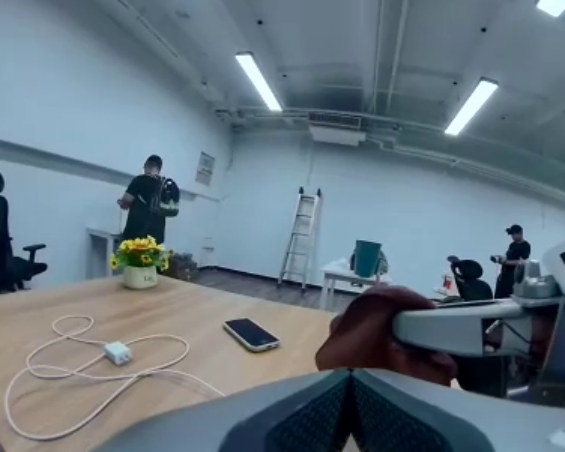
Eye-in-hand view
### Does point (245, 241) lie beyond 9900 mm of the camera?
nope

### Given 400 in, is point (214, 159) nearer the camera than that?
yep

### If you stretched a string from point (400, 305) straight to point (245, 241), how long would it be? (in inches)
About 177 in.

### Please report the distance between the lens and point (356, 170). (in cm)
It's about 409 cm away.

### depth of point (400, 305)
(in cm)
Close to 16 cm.

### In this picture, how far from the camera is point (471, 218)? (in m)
It's 3.23 m away.

